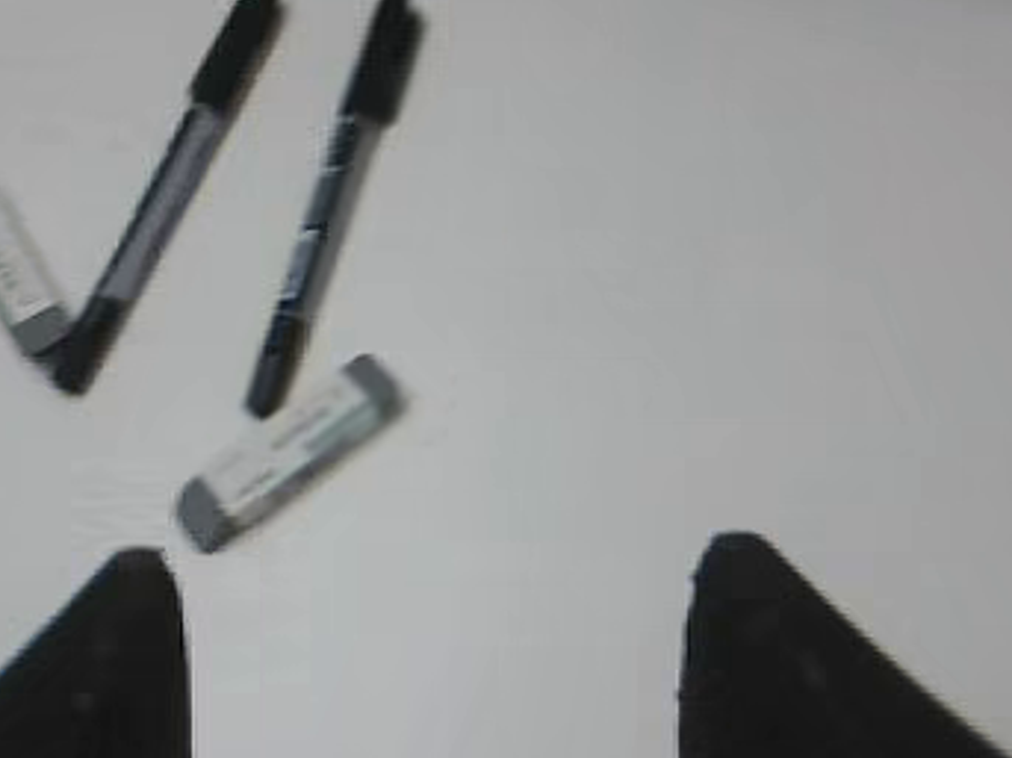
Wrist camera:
the eraser @ [287, 452] distance to camera (cm): 34.3
grip width for the eraser @ [287, 452] (cm): 1.9
